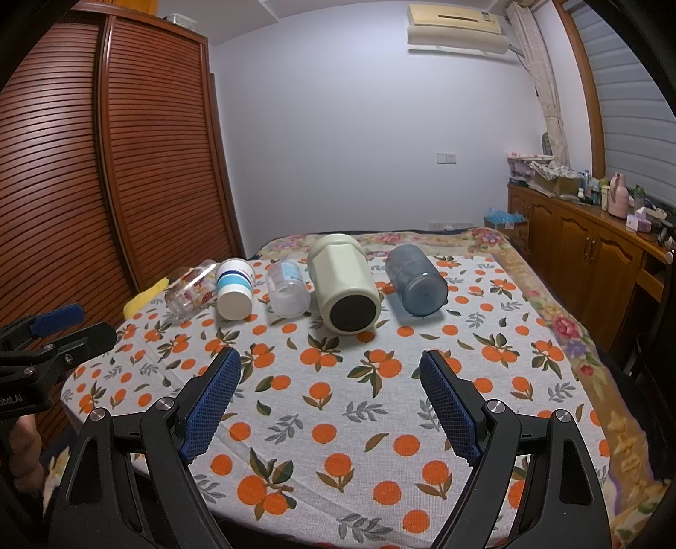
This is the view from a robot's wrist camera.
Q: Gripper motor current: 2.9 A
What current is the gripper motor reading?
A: The gripper motor current reads 2.9 A.
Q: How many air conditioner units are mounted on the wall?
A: There is one air conditioner on the wall.
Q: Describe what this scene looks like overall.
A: A black gripper with blue textured pads reaches over a surface covered by a cloth printed with fruit and leaves, where a group of containers is lying. Behind it is a plain pale wall, with louvered reddish-brown doors to the left and a wooden cabinet under a window to the right.
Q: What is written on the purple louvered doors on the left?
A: The doors are reddish-brown, not purple, and no writing is visible on them.
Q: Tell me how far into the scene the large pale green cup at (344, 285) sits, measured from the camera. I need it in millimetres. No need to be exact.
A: 283
